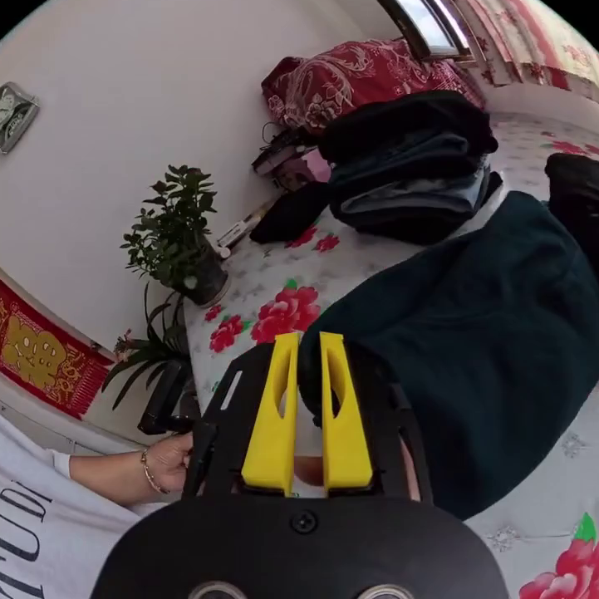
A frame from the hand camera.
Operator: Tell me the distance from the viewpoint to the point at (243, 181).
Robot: 1276 mm or so.
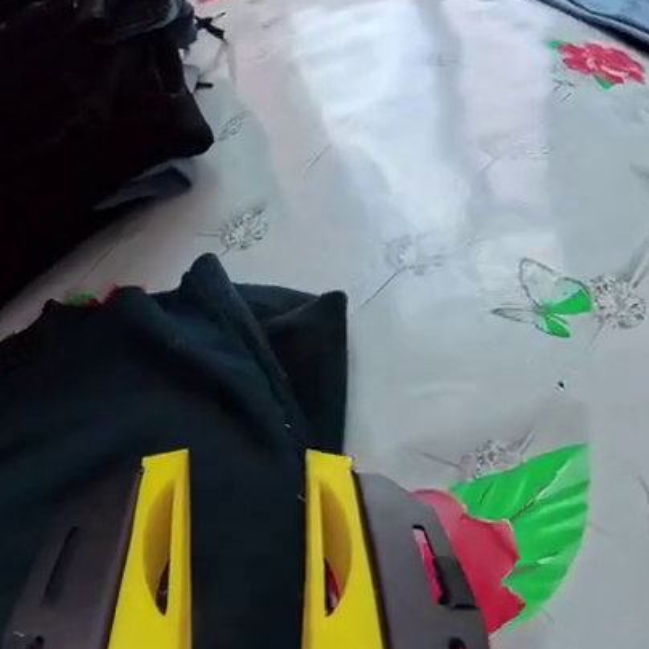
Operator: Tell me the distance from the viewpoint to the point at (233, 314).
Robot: 292 mm or so.
